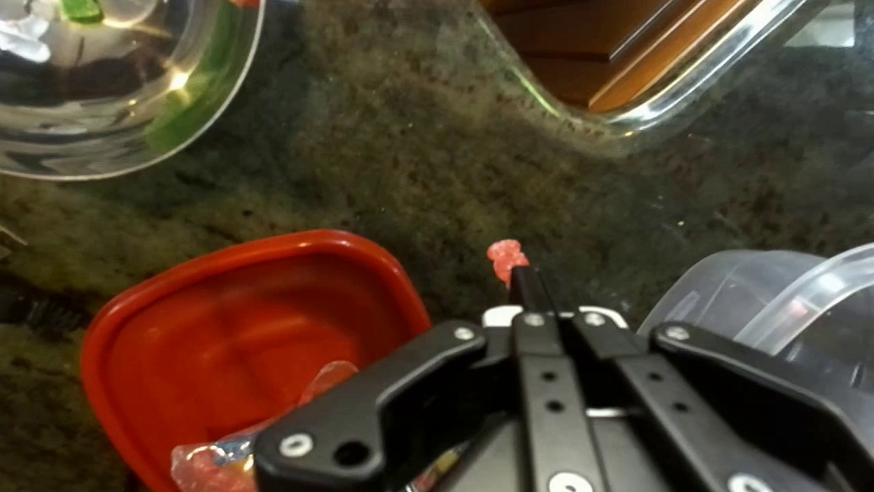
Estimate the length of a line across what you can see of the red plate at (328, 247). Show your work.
True span ~ 14.9 cm
Opposite edges: (100, 423), (377, 244)
Span in the image = sqrt((377 - 100)**2 + (423 - 244)**2) = 330 px
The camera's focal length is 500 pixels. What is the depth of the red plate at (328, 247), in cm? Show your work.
Depth = focal length * true span / span in the image = 500 * 14.9 / 330 = 22.6 cm
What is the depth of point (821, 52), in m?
0.249
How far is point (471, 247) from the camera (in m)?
0.250
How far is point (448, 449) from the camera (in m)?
0.118
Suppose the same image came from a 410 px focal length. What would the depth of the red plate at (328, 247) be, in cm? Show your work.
Depth = focal length * true span / span in the image = 410 * 14.9 / 330 = 18.5 cm
